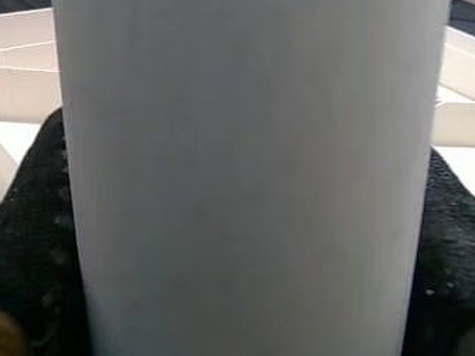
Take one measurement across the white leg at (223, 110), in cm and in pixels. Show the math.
Real size ≈ 3.5 cm
Opposite edges: (65, 110), (431, 110)
Size in the image = 431 − 65 = 366 px
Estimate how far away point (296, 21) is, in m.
0.047
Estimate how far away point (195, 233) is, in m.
0.051
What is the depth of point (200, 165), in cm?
5.0
